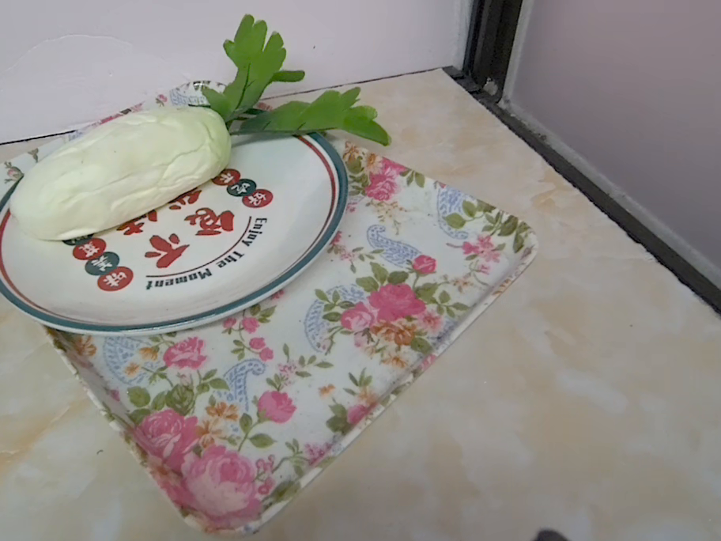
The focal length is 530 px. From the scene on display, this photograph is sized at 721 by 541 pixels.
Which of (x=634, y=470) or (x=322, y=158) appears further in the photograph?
(x=322, y=158)

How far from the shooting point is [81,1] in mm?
367

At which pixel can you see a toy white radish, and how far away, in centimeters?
[116, 179], 27.4 centimeters

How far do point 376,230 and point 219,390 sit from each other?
0.427 feet

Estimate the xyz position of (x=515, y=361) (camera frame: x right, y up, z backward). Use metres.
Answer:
(0.066, -0.038, -0.256)

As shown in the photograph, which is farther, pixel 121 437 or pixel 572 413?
pixel 572 413

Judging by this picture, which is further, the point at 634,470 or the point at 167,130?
the point at 167,130

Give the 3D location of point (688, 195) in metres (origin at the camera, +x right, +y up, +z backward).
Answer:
(0.198, 0.044, -0.375)

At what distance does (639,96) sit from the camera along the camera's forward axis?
39.6 centimetres

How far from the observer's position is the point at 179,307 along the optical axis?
9.85 inches

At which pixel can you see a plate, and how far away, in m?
(266, 239), 0.292 m

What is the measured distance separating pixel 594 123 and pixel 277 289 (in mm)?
300

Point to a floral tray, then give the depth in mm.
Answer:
(428, 338), 259 mm

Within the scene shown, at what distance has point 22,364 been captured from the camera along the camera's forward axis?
0.233m

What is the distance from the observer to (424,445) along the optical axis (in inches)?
8.75

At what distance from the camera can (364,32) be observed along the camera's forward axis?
46.2cm

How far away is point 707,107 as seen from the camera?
35.3cm

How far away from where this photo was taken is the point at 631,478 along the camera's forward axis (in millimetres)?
220

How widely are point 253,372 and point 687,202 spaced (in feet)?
0.970

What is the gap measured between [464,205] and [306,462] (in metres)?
0.171
